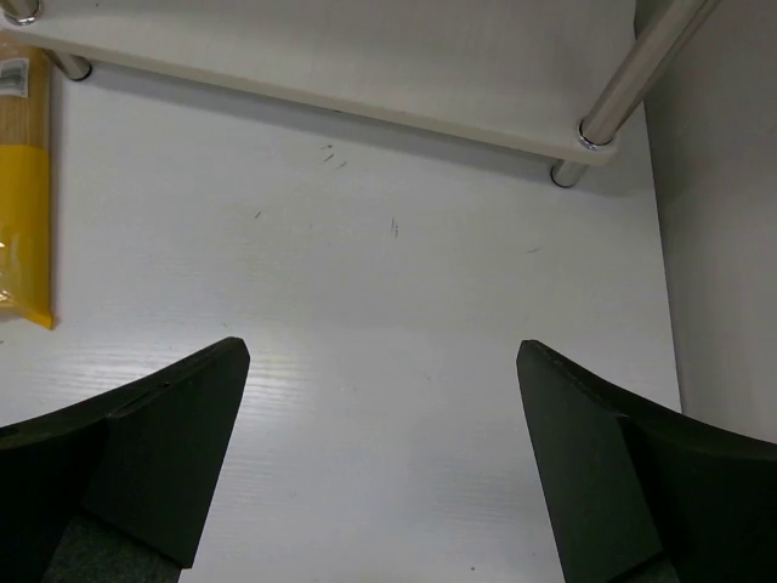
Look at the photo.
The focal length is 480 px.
<question>If the yellow spaghetti pack at (26, 266) stays put and the silver shelf leg at (670, 29) is nudged sideways toward it, is the silver shelf leg at (670, 29) nudged right or left?</question>
<answer>left</answer>
<question>Suppose a cable pulls the yellow spaghetti pack at (26, 266) and the silver shelf leg at (670, 29) toward the lens at the same speed. Does the yellow spaghetti pack at (26, 266) arrive first?</question>
<answer>no</answer>
<question>Does a push to the left in the image carry the silver shelf leg at (670, 29) toward or away from the yellow spaghetti pack at (26, 266)?</question>
<answer>toward</answer>
